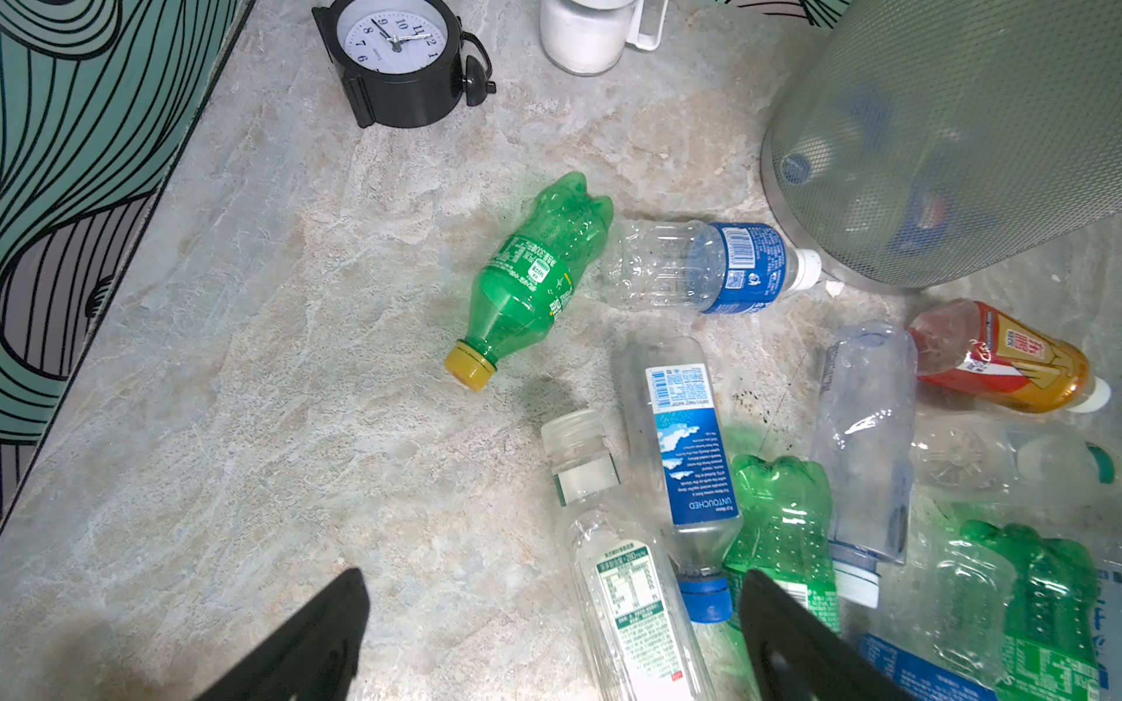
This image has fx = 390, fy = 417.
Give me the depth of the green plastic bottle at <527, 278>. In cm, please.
25.0 cm
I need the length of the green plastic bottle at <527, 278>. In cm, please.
15.0 cm
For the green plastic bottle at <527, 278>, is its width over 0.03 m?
yes
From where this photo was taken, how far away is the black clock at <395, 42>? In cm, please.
31.9 cm
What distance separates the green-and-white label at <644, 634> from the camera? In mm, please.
204 mm
